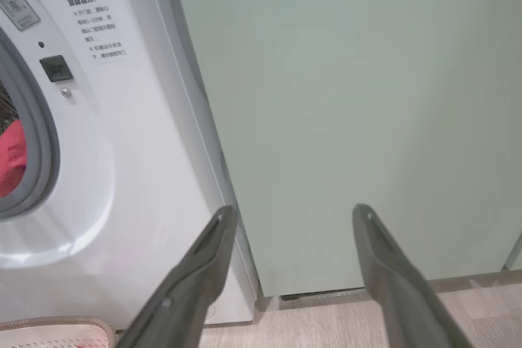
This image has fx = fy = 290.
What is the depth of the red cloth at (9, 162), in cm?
40.1
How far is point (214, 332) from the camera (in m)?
0.582
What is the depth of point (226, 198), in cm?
38.6
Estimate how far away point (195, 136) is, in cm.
32.5
